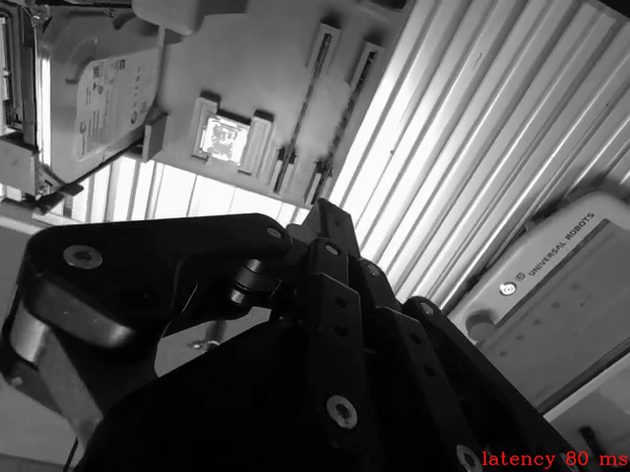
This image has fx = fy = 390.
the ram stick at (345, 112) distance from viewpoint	0.330m
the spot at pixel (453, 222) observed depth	0.397m
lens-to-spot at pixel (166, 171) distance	0.368m
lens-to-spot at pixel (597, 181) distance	0.374m
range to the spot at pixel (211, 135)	0.332m
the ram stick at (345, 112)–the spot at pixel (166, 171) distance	0.176m
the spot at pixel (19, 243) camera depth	0.407m
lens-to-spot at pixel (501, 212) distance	0.391m
